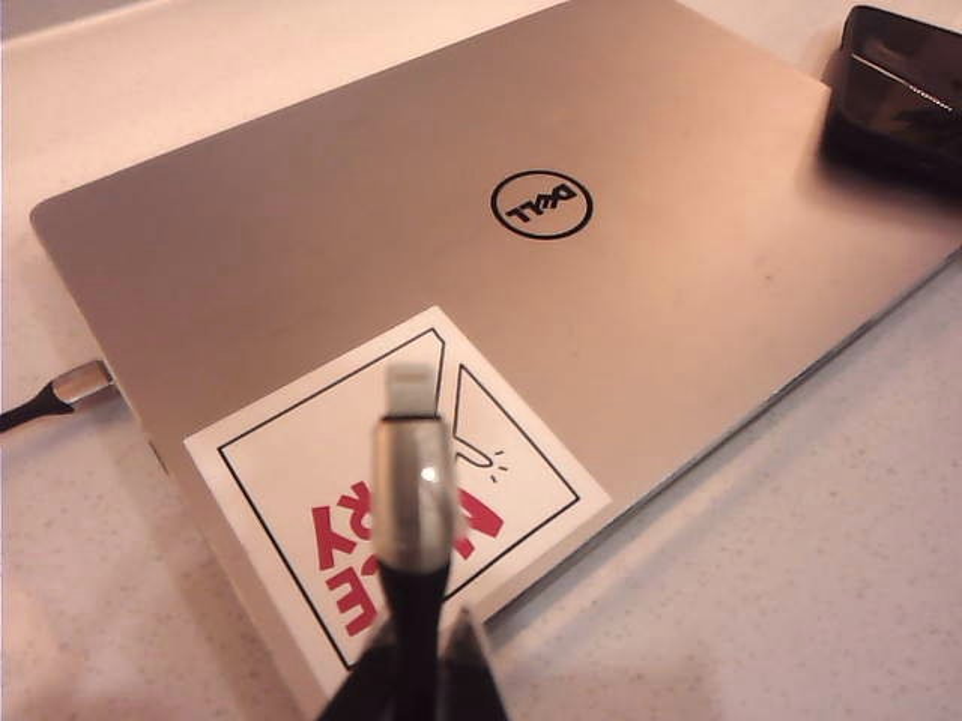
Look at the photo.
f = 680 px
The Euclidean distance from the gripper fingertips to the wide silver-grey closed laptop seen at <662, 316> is 17cm.
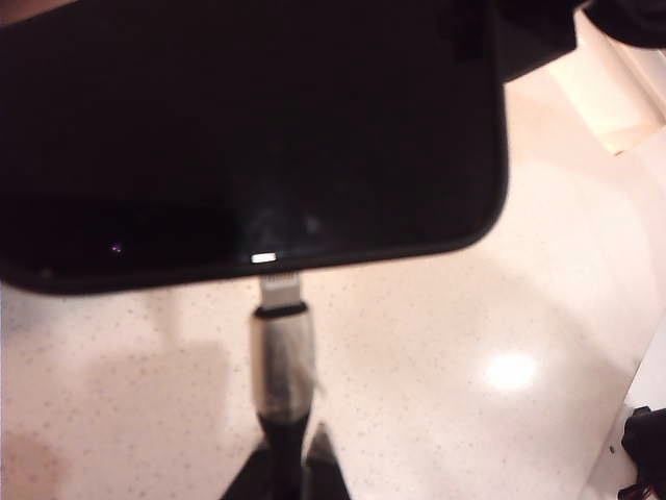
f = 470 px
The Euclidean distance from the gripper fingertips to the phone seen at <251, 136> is 6cm.
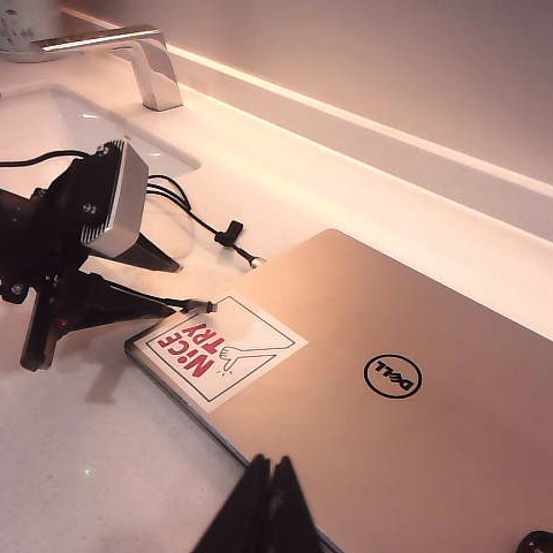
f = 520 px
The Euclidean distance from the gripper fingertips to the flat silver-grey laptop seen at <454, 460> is 25cm.
